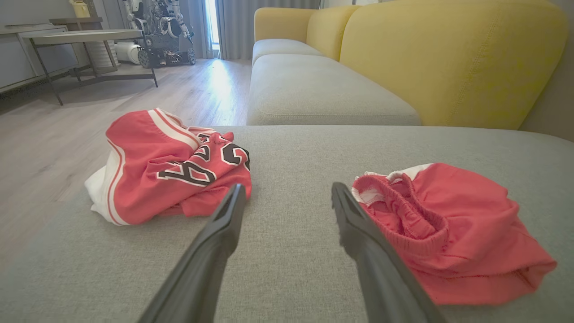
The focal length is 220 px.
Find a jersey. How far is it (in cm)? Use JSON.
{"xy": [166, 166], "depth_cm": 23.0}
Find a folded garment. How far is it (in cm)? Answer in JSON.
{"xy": [449, 228], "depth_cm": 19.7}
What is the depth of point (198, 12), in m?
3.033
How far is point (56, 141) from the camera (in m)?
1.121
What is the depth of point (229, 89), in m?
2.048
